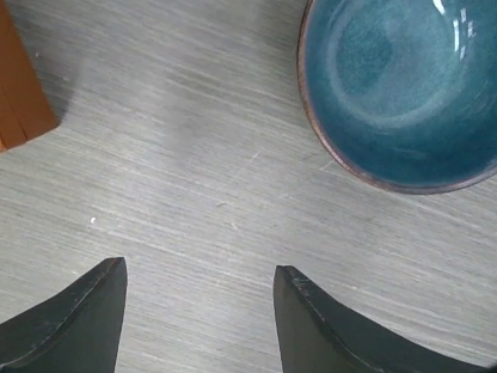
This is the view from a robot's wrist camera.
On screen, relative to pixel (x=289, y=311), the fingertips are higher.
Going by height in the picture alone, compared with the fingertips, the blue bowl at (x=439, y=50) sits higher.
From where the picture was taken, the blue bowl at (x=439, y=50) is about 28cm away.
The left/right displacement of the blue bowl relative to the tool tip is 14cm to the right.
